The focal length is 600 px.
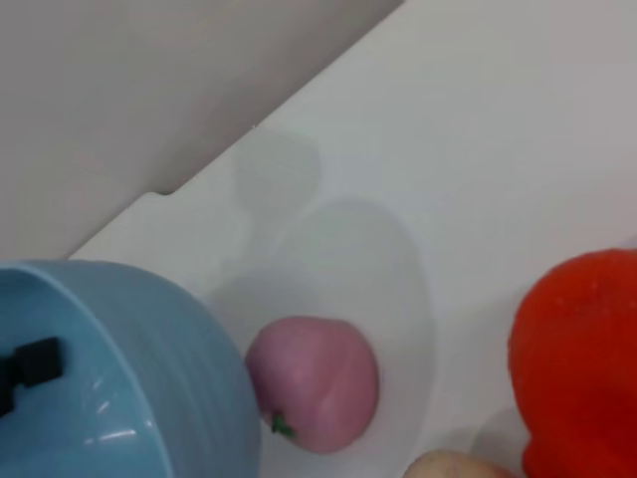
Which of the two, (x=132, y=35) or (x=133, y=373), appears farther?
(x=132, y=35)

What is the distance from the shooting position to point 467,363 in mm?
244

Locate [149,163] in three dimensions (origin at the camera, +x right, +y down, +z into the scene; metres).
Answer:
(-0.146, -0.064, 0.503)

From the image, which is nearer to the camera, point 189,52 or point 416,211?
point 416,211

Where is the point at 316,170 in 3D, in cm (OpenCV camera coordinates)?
(-0.5, -4.1, 35.4)

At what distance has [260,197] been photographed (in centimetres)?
39.2

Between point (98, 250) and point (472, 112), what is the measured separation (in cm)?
42.7

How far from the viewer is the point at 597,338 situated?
0.150 metres

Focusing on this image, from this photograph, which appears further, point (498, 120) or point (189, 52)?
point (189, 52)

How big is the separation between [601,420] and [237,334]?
0.844 feet

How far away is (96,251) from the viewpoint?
588mm

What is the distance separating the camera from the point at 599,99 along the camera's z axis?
22.9 cm

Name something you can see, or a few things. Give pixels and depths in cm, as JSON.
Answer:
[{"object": "red fruit", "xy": [582, 358], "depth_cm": 15.1}]

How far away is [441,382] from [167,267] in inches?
10.84

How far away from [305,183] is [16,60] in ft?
0.673

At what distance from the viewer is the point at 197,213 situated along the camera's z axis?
1.483 feet

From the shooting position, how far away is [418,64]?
310mm

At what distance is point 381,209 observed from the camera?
0.303m
